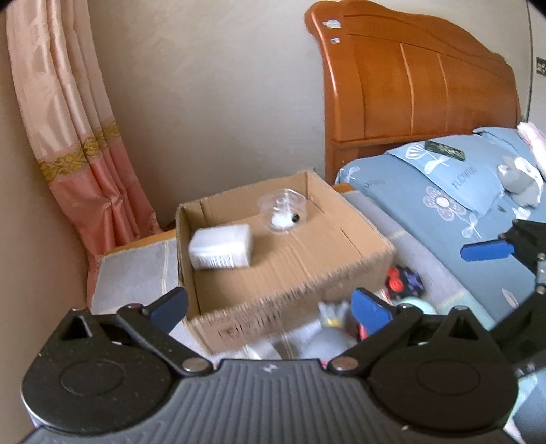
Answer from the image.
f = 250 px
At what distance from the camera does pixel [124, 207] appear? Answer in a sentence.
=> The z-distance from the camera to pixel [124, 207] is 0.630m.
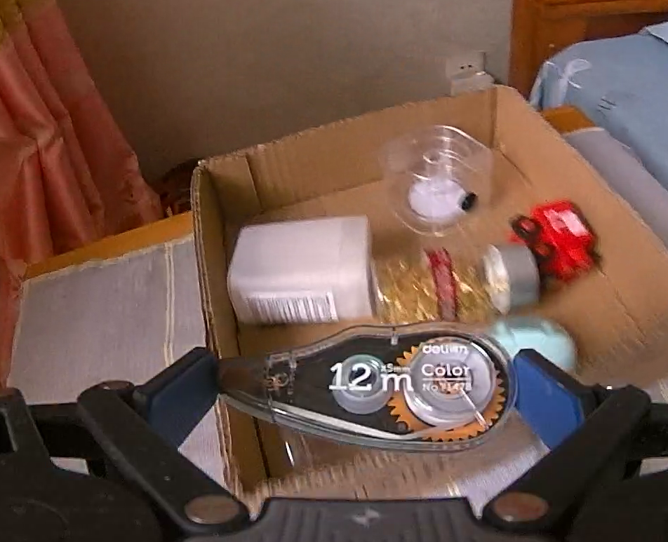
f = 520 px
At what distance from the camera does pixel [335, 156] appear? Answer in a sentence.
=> The z-distance from the camera to pixel [335, 156] is 0.396m.
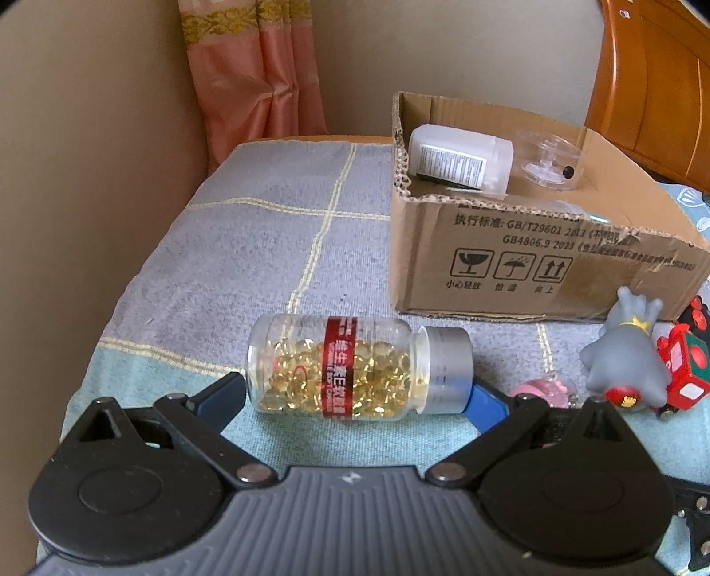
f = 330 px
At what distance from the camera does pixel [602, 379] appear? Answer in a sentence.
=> The z-distance from the camera to pixel [602, 379] is 0.130m.
